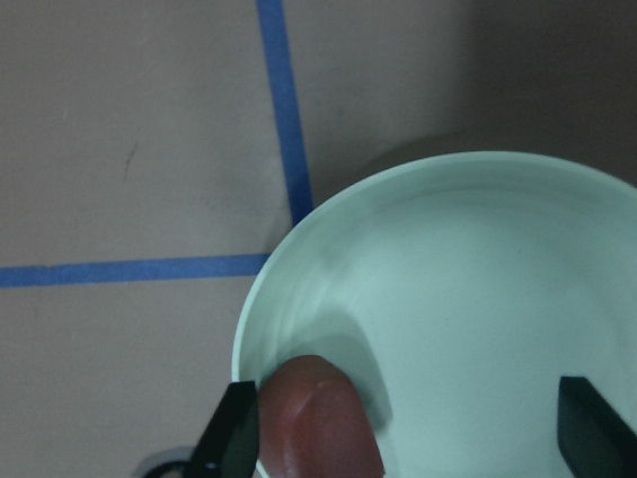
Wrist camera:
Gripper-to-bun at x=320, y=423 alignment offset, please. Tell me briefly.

Roughly 28 mm left and 20 mm down.

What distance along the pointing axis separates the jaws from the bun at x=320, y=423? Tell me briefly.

Looks like 20 mm.

